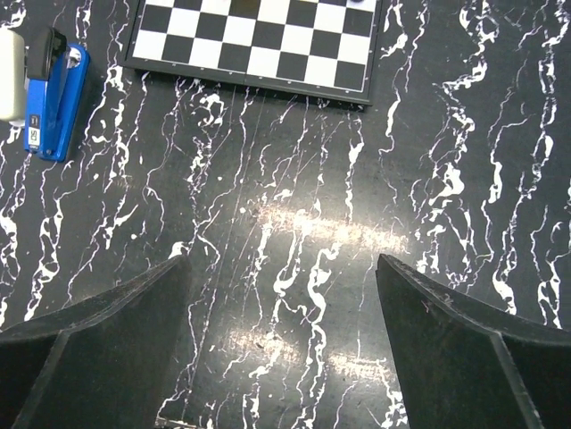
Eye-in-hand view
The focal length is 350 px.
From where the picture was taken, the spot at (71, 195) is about 43.1 cm away.
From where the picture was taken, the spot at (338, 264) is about 41.9 cm away.
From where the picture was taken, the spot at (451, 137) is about 43.5 cm away.
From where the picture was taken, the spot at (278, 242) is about 42.3 cm away.
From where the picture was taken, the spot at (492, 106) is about 43.9 cm away.
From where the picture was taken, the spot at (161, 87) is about 44.6 cm away.
